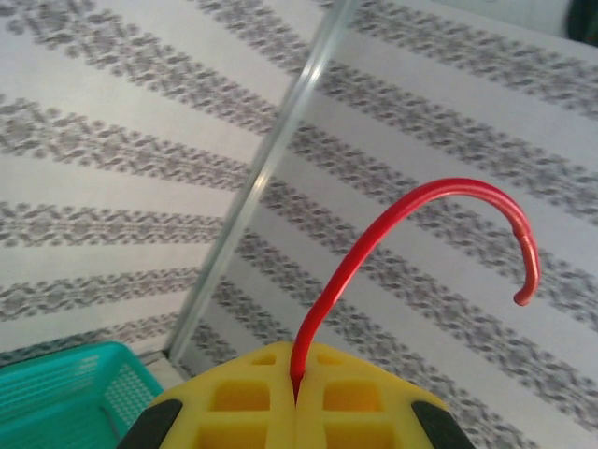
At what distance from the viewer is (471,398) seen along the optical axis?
0.626m

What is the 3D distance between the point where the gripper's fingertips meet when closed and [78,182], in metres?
0.540

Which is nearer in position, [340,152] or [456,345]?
[456,345]

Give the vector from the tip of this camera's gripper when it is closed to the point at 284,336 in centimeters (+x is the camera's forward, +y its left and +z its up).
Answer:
(71.1, 1.9, -20.3)

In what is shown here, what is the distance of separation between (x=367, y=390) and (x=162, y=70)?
0.566 metres

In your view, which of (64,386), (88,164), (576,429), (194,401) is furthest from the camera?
(64,386)

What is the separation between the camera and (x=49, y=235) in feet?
1.750

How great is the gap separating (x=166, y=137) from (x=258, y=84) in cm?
20.8

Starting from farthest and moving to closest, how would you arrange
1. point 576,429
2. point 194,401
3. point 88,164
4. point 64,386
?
point 64,386, point 576,429, point 88,164, point 194,401

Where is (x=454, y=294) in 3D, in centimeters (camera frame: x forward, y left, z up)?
(63.8, -28.2, -11.6)

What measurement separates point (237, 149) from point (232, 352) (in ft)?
1.556

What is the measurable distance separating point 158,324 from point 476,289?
68.4 centimetres

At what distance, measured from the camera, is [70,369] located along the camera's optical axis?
64.1cm

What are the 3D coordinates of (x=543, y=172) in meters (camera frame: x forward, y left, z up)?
(0.573, -0.394, 0.087)

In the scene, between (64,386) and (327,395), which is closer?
(327,395)

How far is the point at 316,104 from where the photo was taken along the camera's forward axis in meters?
0.764

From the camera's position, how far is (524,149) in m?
0.585

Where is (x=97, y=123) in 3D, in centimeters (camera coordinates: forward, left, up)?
(50.0, 26.8, 14.3)

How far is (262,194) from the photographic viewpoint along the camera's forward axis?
0.829 m

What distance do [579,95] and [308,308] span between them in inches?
23.19

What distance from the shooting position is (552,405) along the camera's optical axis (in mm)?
570

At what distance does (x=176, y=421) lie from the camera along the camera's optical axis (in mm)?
58

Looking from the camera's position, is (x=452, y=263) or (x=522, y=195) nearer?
(x=522, y=195)

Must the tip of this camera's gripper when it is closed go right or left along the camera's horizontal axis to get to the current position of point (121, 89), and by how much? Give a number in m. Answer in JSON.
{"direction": "left", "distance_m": 0.235}

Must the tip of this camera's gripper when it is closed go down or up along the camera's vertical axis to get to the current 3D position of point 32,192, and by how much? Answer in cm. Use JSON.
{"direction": "up", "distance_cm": 8.1}

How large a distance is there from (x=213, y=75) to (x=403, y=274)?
1.581ft

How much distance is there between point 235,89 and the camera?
25.87 inches
